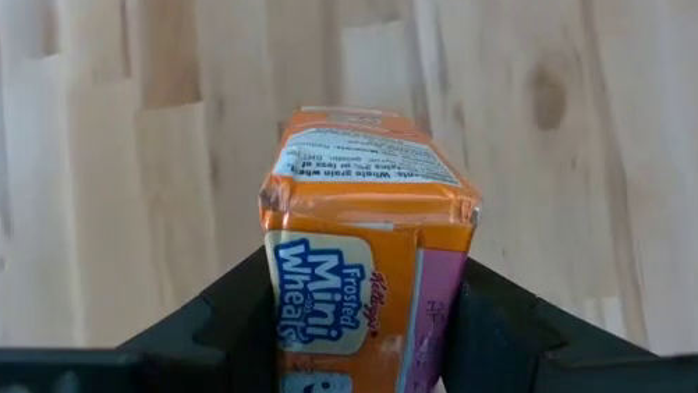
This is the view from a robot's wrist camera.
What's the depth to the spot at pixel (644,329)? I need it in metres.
It's 0.253 metres away.
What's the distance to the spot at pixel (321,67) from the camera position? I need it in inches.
It's roughly 10.3 inches from the lens.
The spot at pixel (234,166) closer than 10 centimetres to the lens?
No.
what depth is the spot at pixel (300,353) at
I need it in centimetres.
It's about 8.2 centimetres away.
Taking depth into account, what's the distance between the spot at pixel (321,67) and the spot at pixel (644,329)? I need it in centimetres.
approx 22.8 centimetres
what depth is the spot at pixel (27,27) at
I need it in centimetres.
Depth: 27.4 centimetres.
